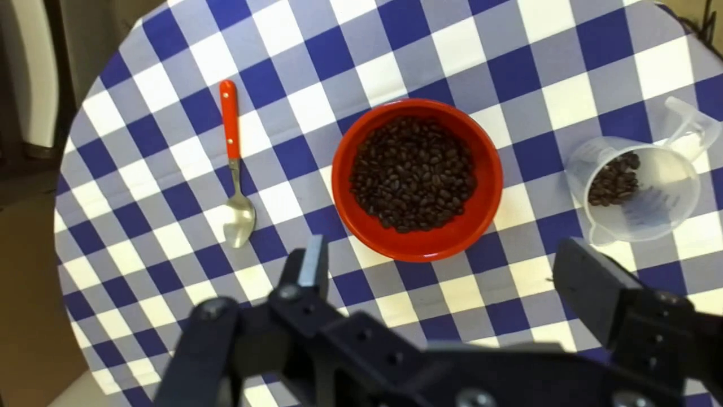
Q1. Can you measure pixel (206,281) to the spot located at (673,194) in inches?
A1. approx. 20.6 inches

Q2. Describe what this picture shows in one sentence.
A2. A robot gripper is above a table with a blue and white checkered cloth, on which there are a spoon with an orange handle, a red bowl of dark coffee beans and a clear plastic measuring cup with some more beans in it.

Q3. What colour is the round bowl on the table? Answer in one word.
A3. Red

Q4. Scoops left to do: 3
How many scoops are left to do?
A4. 3 scoops

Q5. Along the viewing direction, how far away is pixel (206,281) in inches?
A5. approx. 21.6 inches

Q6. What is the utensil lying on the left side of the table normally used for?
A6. It is normally used for scooping, stirring or eating food.

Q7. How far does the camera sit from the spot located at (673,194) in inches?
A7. approx. 14.1 inches

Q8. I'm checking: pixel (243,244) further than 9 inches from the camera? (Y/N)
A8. Y

